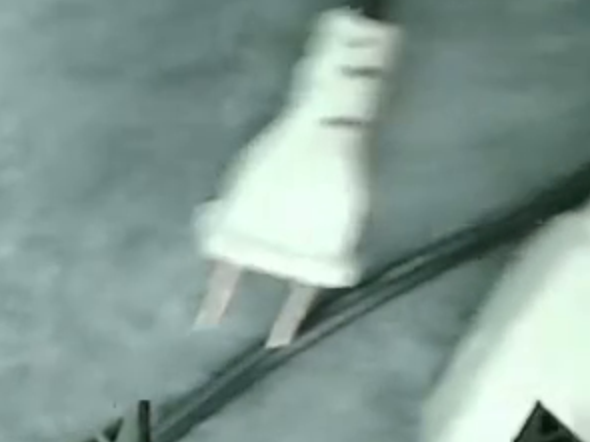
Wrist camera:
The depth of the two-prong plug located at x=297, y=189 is 13.8 cm.
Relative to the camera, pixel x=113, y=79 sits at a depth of 13.7 cm.
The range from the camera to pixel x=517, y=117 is 14.8 cm.
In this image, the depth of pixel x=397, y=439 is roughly 17.2 cm.
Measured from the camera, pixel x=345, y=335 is 16.1 cm away.
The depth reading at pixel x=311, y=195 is 13.9 cm.
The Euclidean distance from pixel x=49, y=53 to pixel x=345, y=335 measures 6.9 cm.
